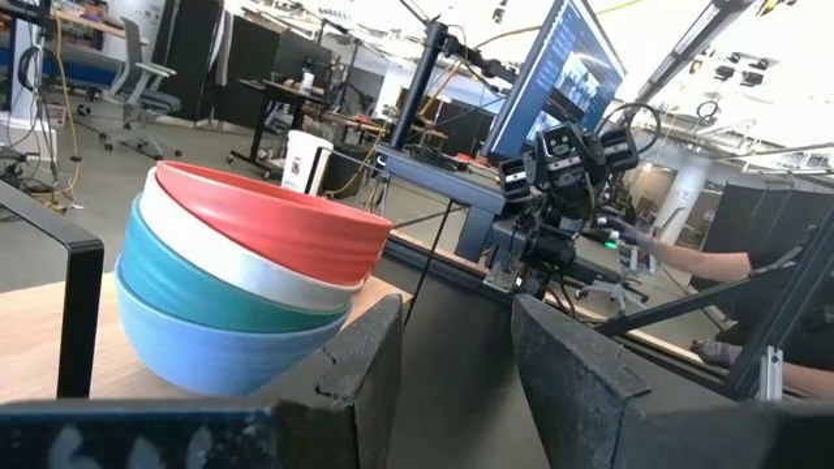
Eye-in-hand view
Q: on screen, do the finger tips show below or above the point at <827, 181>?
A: below
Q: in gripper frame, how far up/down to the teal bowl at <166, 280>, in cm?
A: 3.8 down
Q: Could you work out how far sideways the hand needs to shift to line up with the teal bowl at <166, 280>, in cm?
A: 14.0 to the left
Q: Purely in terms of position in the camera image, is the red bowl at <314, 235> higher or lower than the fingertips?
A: higher
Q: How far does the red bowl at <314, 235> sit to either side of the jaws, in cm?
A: 6.6 to the left
